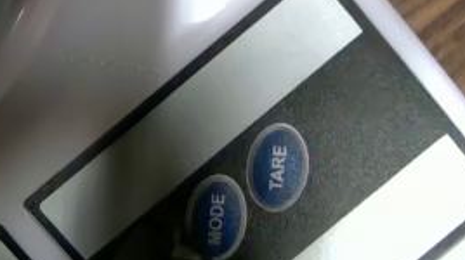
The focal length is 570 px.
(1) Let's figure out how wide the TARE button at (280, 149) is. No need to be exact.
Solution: 1 centimeter
